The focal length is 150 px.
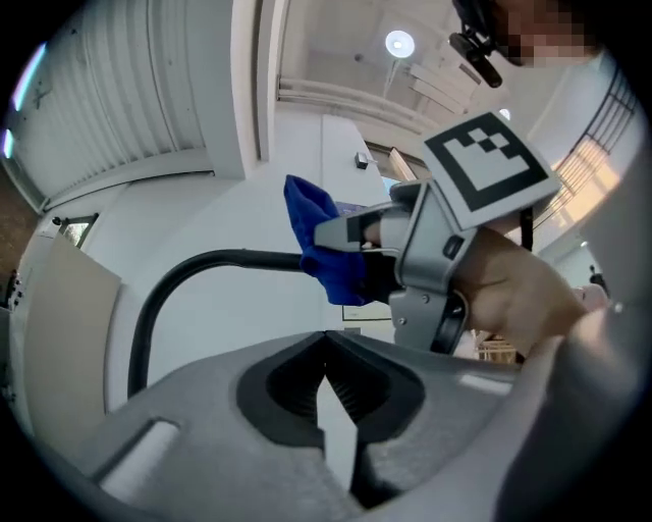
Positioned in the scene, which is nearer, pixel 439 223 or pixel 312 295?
pixel 439 223

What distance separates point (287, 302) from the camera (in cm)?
58.7

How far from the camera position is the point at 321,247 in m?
0.153

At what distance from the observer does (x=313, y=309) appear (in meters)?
0.589

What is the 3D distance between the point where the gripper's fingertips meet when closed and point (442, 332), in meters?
0.087

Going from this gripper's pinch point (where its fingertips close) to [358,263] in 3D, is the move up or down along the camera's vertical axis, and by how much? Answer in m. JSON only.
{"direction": "up", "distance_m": 0.048}

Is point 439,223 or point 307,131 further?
point 307,131

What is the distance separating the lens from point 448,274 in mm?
76

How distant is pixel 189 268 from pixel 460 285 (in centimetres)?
27.8

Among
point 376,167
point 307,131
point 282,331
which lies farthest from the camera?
point 307,131

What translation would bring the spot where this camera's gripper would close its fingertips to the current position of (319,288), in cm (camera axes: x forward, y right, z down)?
(52.4, -3.4, 7.0)

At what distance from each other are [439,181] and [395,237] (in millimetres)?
48

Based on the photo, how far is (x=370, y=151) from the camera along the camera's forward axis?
8.368ft

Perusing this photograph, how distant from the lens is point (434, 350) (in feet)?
0.323

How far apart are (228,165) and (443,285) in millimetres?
1163

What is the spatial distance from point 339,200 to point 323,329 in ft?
2.406

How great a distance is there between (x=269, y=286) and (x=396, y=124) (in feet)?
11.524

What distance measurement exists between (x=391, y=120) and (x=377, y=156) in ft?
2.557

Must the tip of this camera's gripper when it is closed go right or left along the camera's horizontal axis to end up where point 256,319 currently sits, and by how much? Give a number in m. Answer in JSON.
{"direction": "left", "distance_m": 0.273}

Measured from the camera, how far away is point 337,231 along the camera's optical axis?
13.6 centimetres

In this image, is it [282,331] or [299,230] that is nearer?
[299,230]

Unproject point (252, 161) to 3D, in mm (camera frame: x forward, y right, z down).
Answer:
(933, -524, -693)

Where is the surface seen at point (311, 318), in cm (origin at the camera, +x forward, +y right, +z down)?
(57.3, -5.6, 23.4)

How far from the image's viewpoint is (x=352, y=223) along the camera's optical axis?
4.91 inches

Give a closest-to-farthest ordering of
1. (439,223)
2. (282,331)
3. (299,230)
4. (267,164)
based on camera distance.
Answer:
1. (439,223)
2. (299,230)
3. (282,331)
4. (267,164)

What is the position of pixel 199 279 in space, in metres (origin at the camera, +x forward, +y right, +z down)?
(0.554, -0.547, 0.093)

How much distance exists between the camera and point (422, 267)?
0.088 metres
